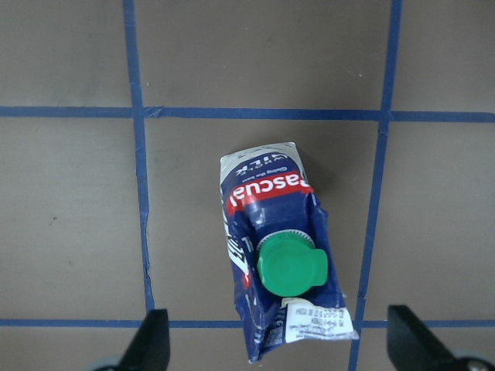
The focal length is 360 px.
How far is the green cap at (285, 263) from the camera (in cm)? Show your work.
Physical span ≈ 3.4 cm
Opposite edges: (257, 263), (327, 263)
Span in the image = 327 - 257 = 70 px
Depth = focal length × physical span / span in the image = 360 × 3.4 / 70 = 17.5 cm
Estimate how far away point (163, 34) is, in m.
0.316
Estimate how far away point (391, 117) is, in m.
0.341
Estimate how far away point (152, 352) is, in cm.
12.3
